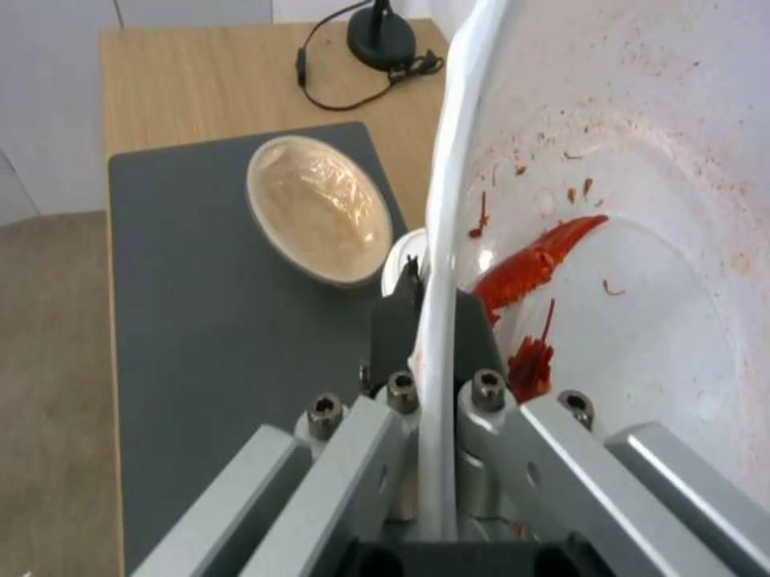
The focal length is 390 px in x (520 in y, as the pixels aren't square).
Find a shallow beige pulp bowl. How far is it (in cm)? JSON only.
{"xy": [319, 209], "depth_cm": 55.3}
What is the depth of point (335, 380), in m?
0.476
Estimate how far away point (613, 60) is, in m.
0.153
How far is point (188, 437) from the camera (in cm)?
41.6
